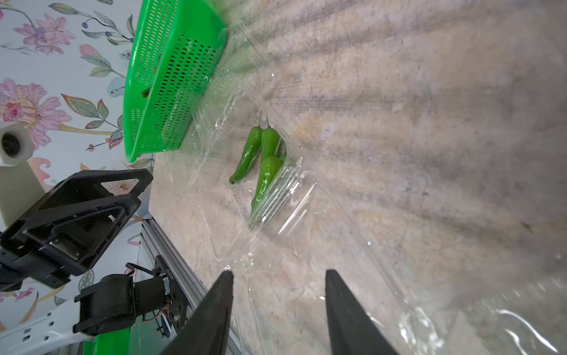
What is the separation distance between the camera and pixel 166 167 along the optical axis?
1.811 feet

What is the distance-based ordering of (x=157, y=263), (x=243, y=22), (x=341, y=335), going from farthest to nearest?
1. (x=157, y=263)
2. (x=243, y=22)
3. (x=341, y=335)

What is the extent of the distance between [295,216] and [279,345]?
143 millimetres

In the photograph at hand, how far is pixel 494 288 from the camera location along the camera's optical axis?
0.130 m

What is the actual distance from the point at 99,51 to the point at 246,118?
559mm

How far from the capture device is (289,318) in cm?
23.7

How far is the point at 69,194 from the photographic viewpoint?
8.39 inches

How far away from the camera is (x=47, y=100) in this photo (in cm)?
48.9

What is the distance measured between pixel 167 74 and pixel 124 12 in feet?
1.464

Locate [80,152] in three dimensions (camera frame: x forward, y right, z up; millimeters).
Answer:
(555, -570, 65)

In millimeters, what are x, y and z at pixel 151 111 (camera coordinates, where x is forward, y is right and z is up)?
(364, -242, 113)

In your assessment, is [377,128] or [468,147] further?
[377,128]

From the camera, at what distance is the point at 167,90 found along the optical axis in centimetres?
35.4

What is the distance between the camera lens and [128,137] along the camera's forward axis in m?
0.479

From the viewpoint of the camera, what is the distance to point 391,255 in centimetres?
16.9

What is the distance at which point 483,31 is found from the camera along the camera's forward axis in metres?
0.135

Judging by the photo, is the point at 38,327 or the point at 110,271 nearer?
the point at 38,327

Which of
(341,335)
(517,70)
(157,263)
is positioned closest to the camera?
(341,335)

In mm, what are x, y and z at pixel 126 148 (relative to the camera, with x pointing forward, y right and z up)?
(458, -362, 62)

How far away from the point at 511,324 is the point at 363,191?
0.108 m

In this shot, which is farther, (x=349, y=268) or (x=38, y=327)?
(x=38, y=327)

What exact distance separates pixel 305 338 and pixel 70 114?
735 millimetres

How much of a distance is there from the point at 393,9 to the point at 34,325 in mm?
642
